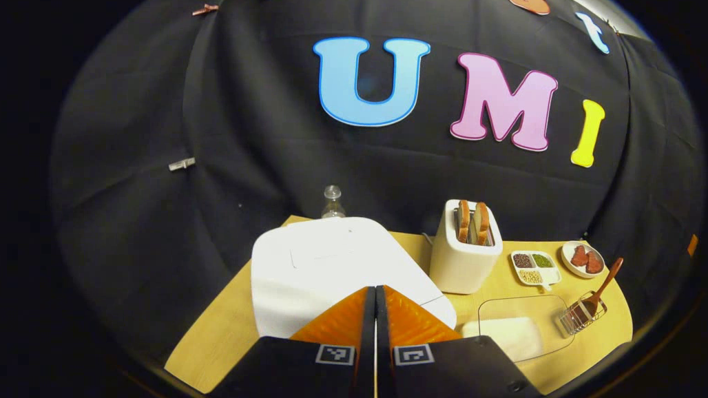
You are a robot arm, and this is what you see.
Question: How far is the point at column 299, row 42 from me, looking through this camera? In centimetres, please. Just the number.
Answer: 48.3

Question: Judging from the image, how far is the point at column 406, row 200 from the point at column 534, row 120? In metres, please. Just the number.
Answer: 0.506

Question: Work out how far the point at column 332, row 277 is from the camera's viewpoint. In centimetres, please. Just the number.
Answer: 26.7

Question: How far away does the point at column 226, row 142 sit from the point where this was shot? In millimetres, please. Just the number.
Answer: 656

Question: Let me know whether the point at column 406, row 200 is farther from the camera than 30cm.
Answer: Yes.

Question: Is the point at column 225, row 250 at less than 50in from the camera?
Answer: Yes.

